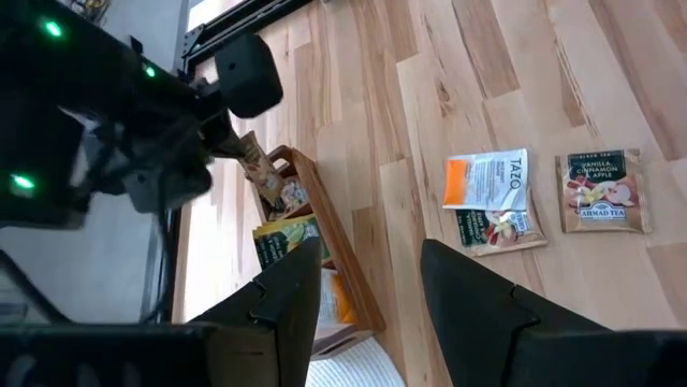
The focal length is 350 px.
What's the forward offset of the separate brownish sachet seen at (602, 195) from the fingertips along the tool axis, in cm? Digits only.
19.8
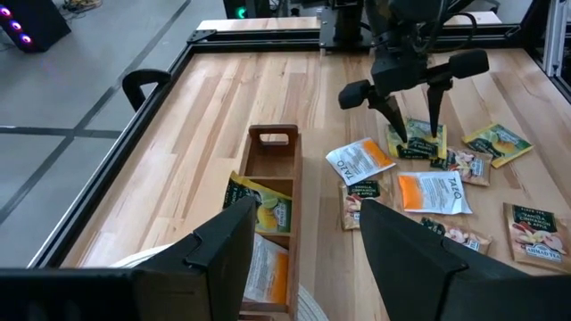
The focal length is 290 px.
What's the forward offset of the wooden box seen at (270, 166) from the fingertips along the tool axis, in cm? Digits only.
30.8
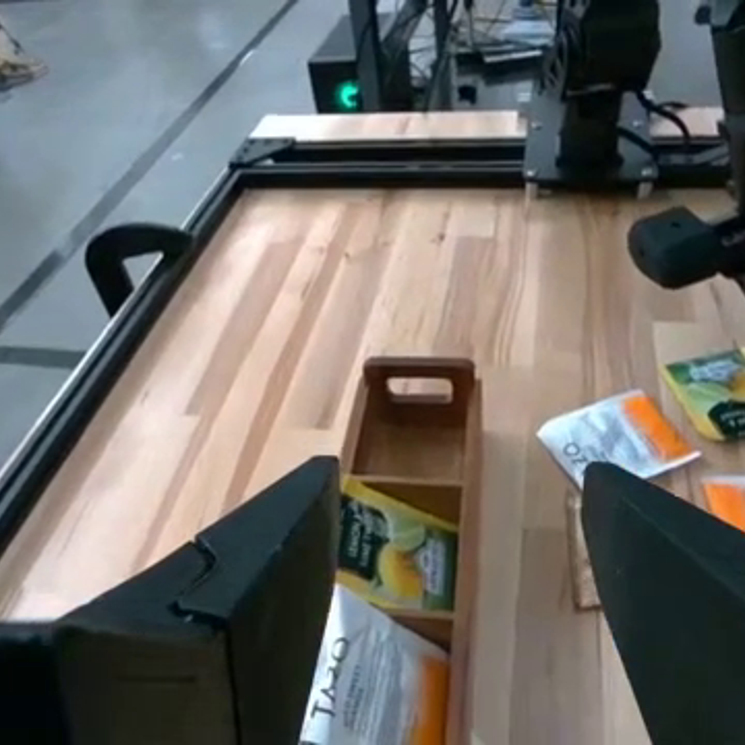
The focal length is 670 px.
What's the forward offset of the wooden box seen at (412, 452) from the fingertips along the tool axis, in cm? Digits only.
29.8
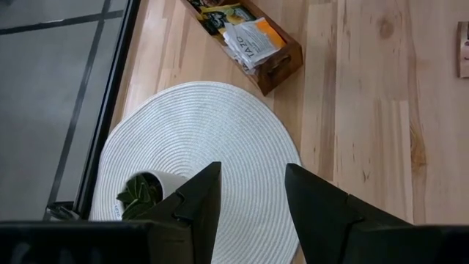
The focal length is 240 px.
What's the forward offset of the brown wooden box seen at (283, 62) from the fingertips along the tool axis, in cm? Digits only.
25.0
